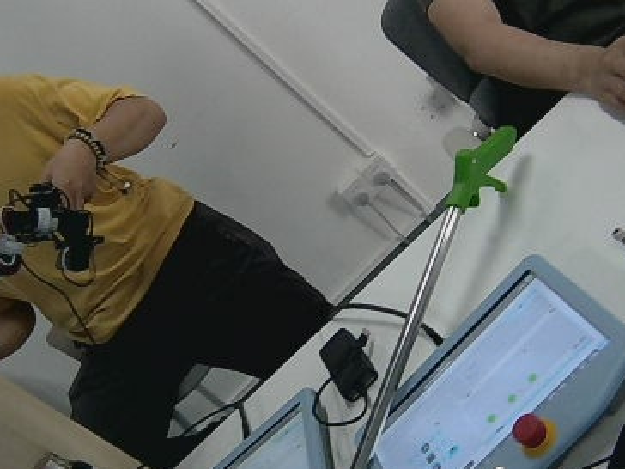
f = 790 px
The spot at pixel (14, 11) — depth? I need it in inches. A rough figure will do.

81 inches.

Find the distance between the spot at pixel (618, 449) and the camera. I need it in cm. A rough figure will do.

68 centimeters.

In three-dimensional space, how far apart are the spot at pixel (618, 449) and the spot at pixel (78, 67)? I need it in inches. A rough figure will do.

73 inches.

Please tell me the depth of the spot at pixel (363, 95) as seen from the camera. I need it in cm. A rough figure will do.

235 centimeters.

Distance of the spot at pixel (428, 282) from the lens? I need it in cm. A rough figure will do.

94 centimeters.

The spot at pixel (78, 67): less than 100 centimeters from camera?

Nope.

